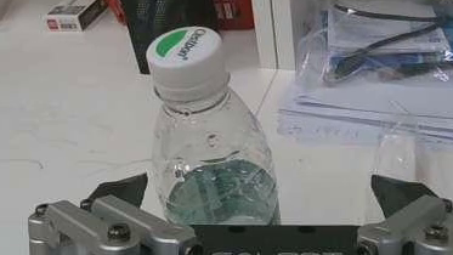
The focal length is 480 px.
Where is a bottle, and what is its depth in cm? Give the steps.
Position in the image: (213, 143)
Endpoints: (154, 129), (258, 124)
Apparent span = √((258 - 154)² + (129 - 124)²) = 104 px
Actual span ≈ 4.8 cm
Distance from the camera = focal length · actual span / apparent span = 480 · 4.8 / 104 = 22.2 cm
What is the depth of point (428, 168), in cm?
35.5
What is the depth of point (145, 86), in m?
0.505
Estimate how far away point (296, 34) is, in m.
0.484
